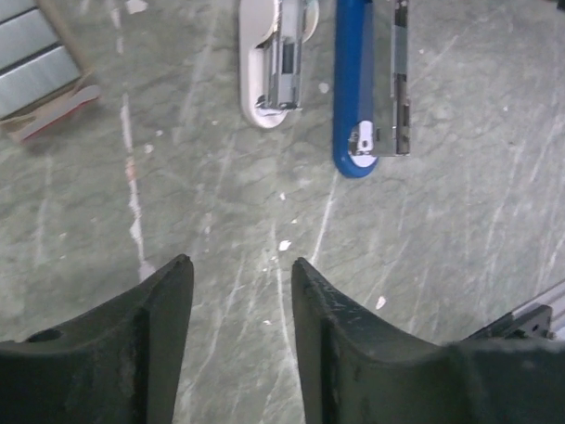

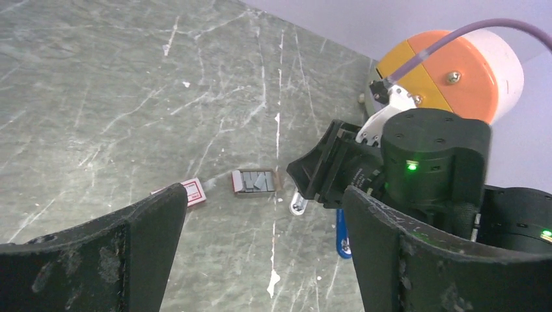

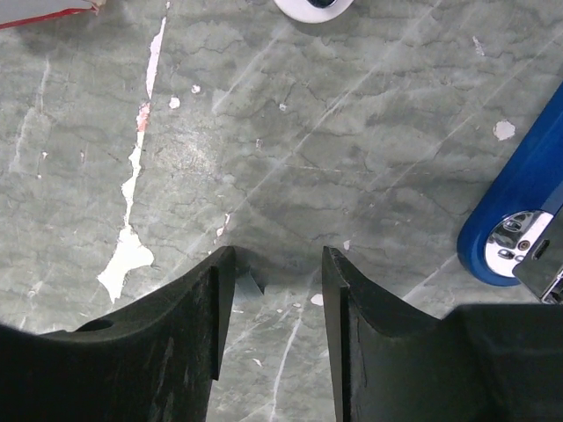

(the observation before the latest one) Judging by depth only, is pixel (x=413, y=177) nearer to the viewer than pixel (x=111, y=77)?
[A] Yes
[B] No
[A]
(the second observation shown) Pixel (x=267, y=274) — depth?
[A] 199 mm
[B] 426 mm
[B]
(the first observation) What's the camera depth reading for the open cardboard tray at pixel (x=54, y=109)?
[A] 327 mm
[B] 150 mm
[B]
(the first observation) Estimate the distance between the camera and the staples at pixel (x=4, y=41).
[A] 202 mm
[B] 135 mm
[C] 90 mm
[B]
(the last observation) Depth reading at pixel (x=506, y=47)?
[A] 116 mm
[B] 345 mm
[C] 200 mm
[A]
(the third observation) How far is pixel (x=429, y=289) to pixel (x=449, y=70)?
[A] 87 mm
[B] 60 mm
[A]
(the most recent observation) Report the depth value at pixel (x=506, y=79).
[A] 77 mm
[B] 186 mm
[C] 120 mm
[C]
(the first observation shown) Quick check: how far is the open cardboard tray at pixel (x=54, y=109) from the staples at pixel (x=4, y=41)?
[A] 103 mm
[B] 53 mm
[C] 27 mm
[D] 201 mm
[C]
